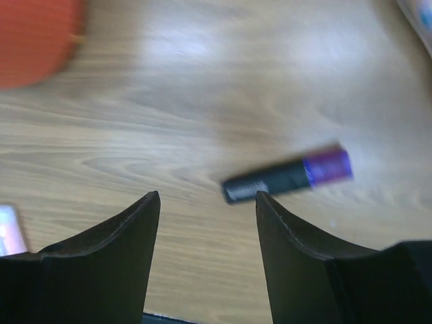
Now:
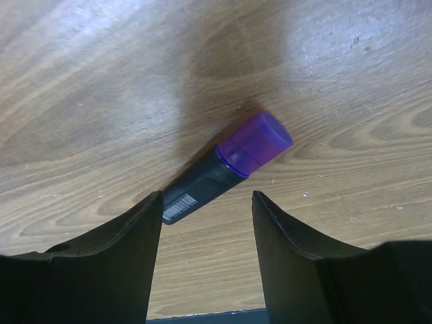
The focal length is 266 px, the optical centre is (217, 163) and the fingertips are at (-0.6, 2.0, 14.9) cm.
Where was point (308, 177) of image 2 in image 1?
[341, 211]
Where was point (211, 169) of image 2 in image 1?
[292, 171]
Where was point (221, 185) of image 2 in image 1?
[293, 186]
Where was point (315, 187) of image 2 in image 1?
[340, 220]
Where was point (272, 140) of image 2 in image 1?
[346, 169]
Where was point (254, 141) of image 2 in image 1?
[335, 165]
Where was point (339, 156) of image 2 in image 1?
[369, 205]
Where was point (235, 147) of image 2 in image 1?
[320, 164]
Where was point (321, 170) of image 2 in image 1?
[352, 210]
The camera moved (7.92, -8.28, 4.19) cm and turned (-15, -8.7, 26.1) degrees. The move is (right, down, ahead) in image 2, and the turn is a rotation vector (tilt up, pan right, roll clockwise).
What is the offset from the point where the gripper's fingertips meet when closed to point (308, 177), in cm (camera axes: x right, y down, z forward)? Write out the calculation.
Match in image 1: (341, 211)
Lens distortion: small
With the camera's turn undone = (341, 211) rotated by (15, 8.7, -26.1) degrees = (389, 69)
Parallax in y = 69 − 177 = -108 px
Pixels from centre = 69 − 163 = -94 px
Depth = (focal length × move down − pixels from centre × move ahead) / parallax = (266 × (-8.28) − (-94) × 4.19) / (-108) = (-2202.48 − (-393.86)) / (-108) = -1808.62 / (-108) = 16.7 cm
Right of the camera = (x − centre x) × depth / focal length = (308 − 217) × 16.7 / 266 = 5.7 cm
Down from the camera = (y − centre y) × depth / focal length = (177 − 163) × 16.7 / 266 = 0.9 cm
From the fingertips = (right, down, depth) − fingertips = (5.7, 0.9, 16.7) − (-0.6, 2.0, 14.9) = (6.3, -1.1, 1.8) cm
Between the fingers? no
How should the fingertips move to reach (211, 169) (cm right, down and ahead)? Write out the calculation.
Match in image 1: (292, 171)
Lens distortion: small
With the camera's turn undone = (292, 171) rotated by (15, 8.7, -26.1) degrees = (320, 53)
Parallax in y = 53 − 169 = -116 px
Pixels from centre = 53 − 163 = -110 px
Depth = (focal length × move down − pixels from centre × move ahead) / parallax = (266 × (-8.28) − (-110) × 4.19) / (-116) = (-2202.48 − (-460.9)) / (-116) = -1741.58 / (-116) = 15.0 cm
Right of the camera = (x − centre x) × depth / focal length = (211 − 217) × 15.0 / 266 = -0.3 cm
Down from the camera = (y − centre y) × depth / focal length = (169 − 163) × 15.0 / 266 = 0.3 cm
From the fingertips = (right, down, depth) − fingertips = (-0.3, 0.3, 15.0) − (-0.6, 2.0, 14.9) = (0.3, -1.7, 0.1) cm
Between the fingers? maybe
